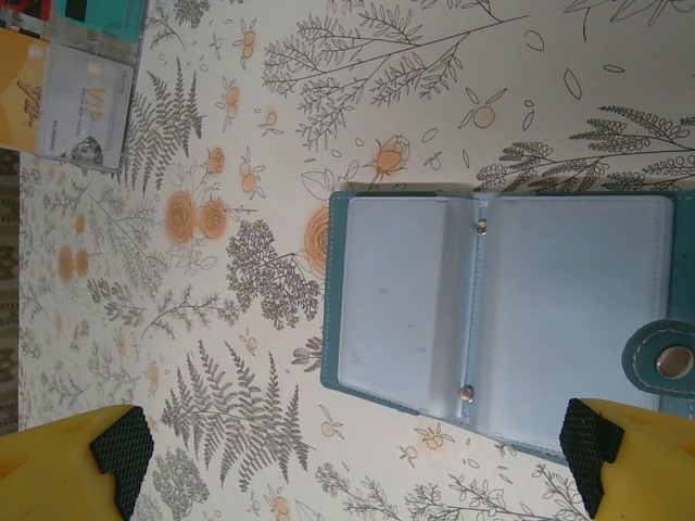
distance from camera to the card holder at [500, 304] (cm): 17
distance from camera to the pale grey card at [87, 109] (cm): 34
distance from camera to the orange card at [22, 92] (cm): 33
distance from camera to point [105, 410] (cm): 9
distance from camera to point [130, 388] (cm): 36
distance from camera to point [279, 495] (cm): 26
